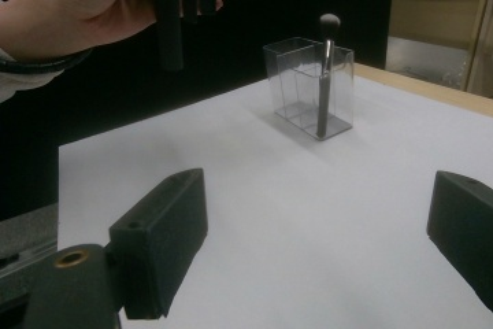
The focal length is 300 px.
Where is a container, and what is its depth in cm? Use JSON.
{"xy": [301, 88], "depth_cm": 36.3}
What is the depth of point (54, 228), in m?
1.29
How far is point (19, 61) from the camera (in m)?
0.28
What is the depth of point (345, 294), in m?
0.21
